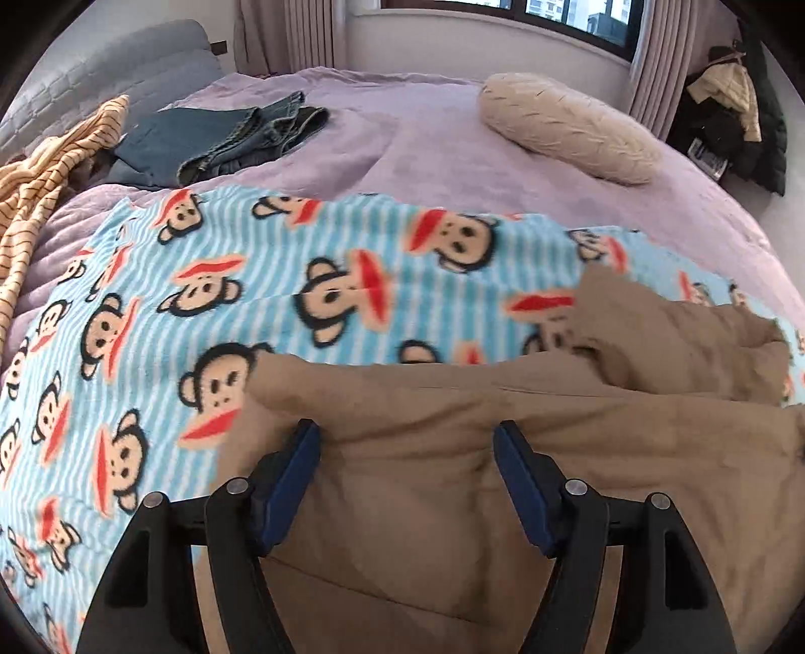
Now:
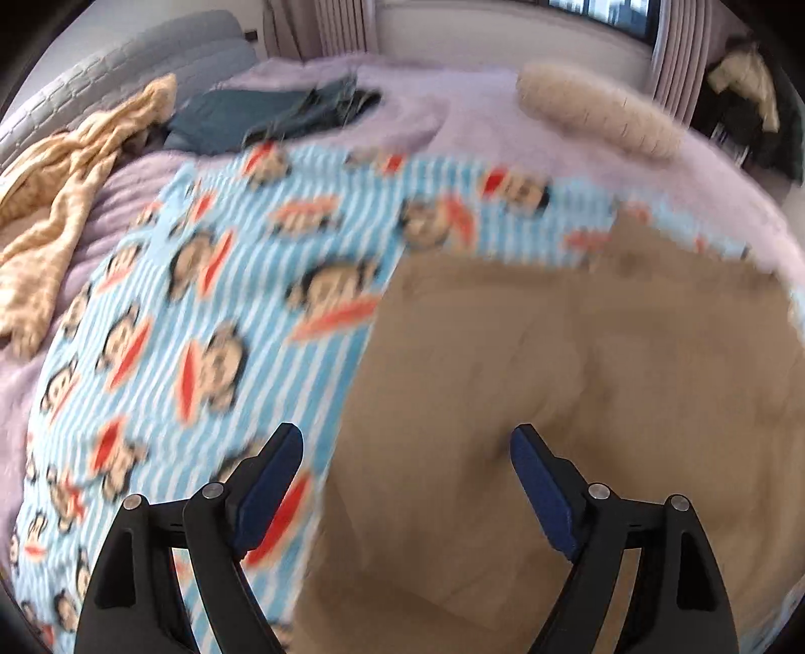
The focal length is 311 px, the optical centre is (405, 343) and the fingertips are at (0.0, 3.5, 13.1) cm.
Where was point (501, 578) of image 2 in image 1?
out of view
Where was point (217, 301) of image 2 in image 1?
[121, 384]
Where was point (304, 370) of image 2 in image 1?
[193, 478]
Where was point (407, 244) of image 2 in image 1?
[309, 319]
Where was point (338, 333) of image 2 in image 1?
[224, 439]
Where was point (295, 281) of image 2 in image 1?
[187, 368]
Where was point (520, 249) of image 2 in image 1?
[450, 320]
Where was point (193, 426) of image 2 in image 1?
[110, 518]
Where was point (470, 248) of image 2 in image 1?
[384, 322]
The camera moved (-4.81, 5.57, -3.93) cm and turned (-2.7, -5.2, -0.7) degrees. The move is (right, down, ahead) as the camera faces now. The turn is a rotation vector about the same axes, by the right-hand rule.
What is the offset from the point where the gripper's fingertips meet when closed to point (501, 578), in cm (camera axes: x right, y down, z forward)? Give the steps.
Same point in image 1: out of view, so can't triangulate
Estimated depth ≈ 9.9 cm
Right of the camera ≈ 4.1 cm
Down from the camera ≈ 9.9 cm
From the fingertips = (right, down, depth) − fingertips = (4.1, 9.9, 9.9) − (0.0, 3.5, 13.1) = (4.1, 6.4, -3.2) cm
Is that point where the fingertips would close? no
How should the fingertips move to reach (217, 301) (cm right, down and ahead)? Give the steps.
Same point in image 1: (121, 384)
Lens distortion: too large to triangulate
Estimated depth ≈ 22.3 cm
Right of the camera ≈ -15.6 cm
Down from the camera ≈ -3.5 cm
From the fingertips = (right, down, depth) − fingertips = (-15.6, -3.5, 22.3) − (0.0, 3.5, 13.1) = (-15.6, -7.0, 9.2) cm
Is that point where the fingertips would close? no
